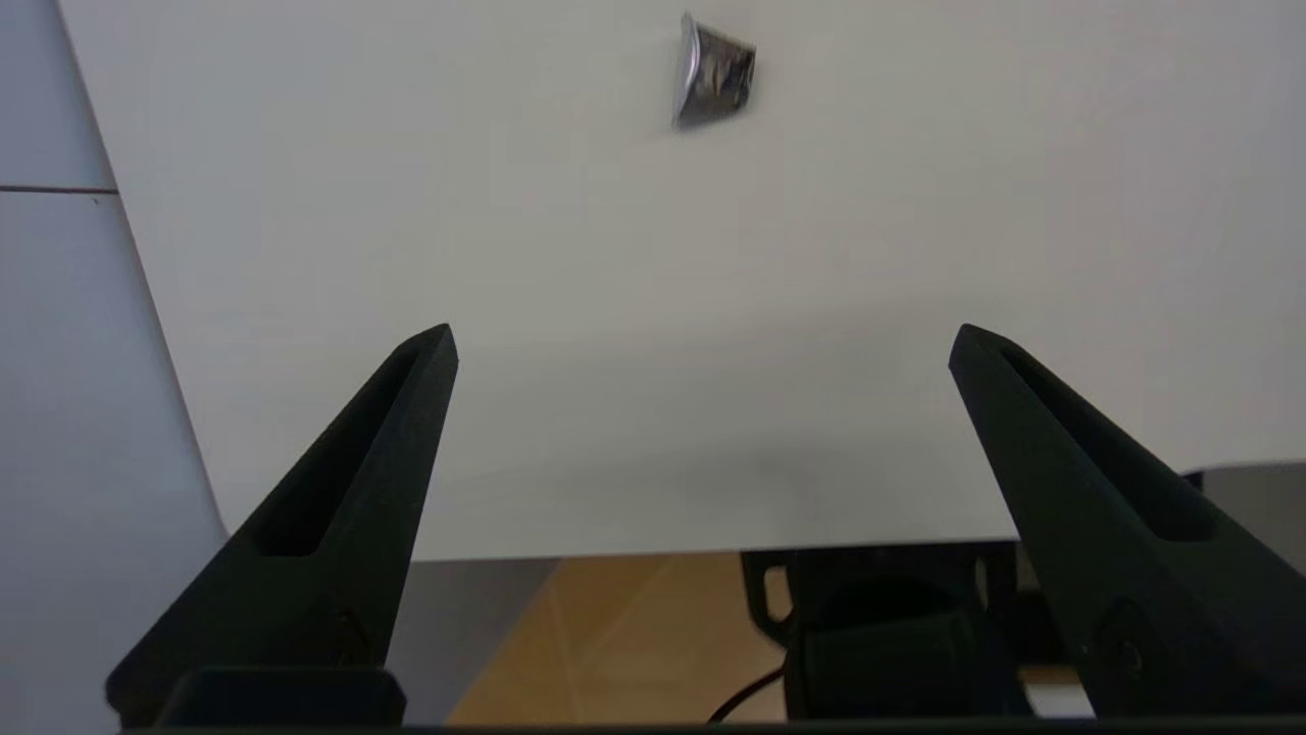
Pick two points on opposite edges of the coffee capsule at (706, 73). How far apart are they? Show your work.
True size ~ 2.6 cm
Opposite edges: (677, 70), (752, 78)
Apparent size = sqrt((752 - 677)**2 + (78 - 70)**2) = 75 px
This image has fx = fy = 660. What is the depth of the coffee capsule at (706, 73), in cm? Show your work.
Depth = focal length * true size / apparent size = 660 * 2.6 / 75 = 22.9 cm
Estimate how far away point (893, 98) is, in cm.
22.7
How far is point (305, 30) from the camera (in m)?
0.271
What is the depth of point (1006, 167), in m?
0.224
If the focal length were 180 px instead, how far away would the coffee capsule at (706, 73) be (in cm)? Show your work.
Depth = focal length * true size / apparent size = 180 * 2.6 / 75 = 6.2 cm
